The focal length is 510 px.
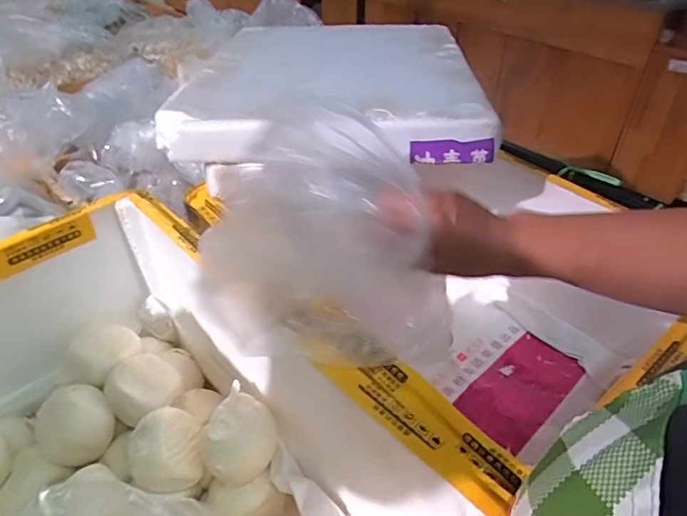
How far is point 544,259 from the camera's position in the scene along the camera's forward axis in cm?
44.0

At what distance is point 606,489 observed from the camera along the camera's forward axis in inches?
8.98

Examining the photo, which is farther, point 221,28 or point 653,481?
point 221,28

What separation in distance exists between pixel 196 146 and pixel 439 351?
0.48 meters

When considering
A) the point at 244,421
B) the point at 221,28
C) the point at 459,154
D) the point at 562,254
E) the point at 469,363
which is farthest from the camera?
the point at 221,28

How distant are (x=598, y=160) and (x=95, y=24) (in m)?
2.19

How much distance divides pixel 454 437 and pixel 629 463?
22.2 cm

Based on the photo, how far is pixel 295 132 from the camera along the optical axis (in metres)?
0.63

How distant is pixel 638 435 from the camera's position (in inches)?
9.33

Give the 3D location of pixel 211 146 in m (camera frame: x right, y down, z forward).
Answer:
(-0.165, -0.140, 0.641)

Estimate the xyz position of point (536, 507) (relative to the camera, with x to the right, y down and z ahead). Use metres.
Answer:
(0.096, 0.124, 0.255)

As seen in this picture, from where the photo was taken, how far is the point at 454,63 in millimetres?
822

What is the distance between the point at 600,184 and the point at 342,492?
723mm

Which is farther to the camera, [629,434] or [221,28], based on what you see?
[221,28]

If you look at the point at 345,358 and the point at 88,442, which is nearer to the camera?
the point at 345,358

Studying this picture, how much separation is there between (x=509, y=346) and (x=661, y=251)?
1.402 ft

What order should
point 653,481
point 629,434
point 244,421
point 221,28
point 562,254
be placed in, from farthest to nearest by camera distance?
point 221,28 → point 244,421 → point 562,254 → point 629,434 → point 653,481

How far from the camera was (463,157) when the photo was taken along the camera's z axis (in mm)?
634

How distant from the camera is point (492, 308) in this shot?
2.767 feet

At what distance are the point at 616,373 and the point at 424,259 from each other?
0.46m

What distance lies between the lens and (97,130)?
98.3 cm

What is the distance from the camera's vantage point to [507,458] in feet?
1.37

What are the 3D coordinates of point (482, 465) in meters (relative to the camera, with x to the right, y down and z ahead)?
(0.115, 0.170, 0.421)
